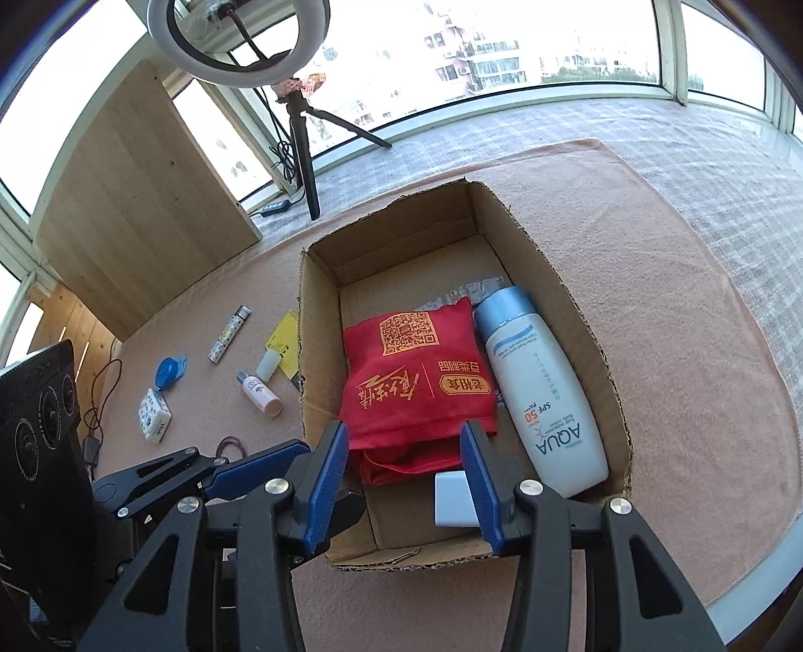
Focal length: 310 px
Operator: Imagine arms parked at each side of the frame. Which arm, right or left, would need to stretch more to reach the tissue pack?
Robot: right
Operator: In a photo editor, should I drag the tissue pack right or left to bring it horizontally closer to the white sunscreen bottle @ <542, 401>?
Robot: right
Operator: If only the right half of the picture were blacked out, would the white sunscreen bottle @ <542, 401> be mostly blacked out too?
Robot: yes
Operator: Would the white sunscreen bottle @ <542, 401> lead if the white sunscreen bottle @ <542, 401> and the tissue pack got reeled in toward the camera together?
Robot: yes
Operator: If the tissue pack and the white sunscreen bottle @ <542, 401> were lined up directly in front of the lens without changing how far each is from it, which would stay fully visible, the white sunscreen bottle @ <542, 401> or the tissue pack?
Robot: the white sunscreen bottle
